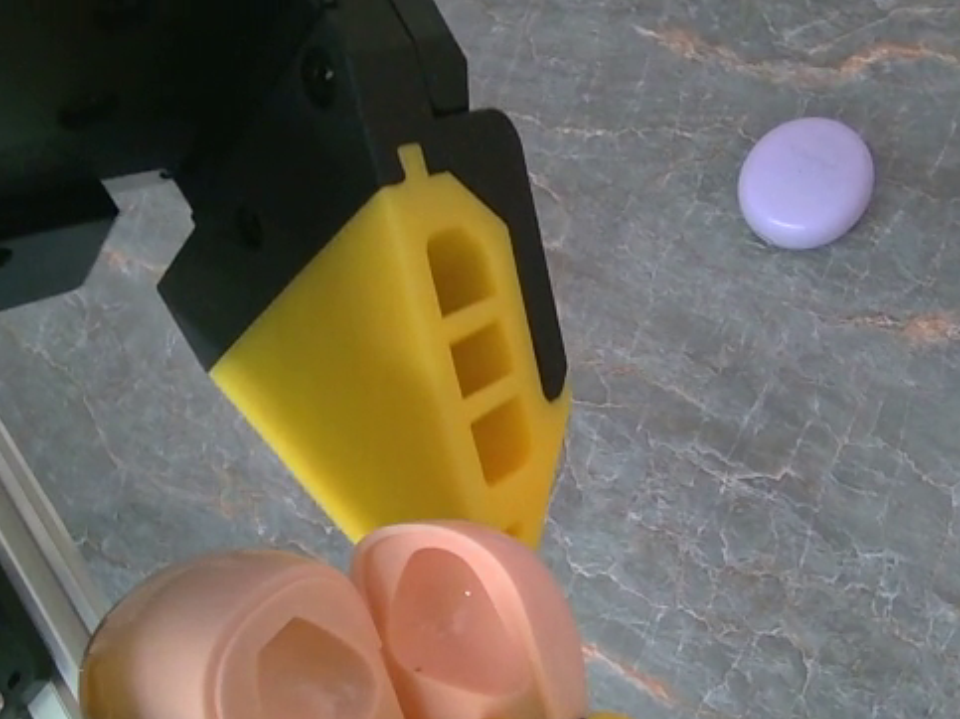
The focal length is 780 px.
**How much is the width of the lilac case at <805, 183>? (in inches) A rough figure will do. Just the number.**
2

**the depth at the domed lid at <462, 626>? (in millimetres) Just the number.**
83

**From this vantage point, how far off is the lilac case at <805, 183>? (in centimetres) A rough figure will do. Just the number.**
29

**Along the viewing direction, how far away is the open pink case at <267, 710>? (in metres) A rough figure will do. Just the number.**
0.08

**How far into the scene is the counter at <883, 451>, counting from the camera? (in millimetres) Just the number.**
282

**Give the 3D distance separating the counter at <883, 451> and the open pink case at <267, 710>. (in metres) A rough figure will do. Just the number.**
0.25

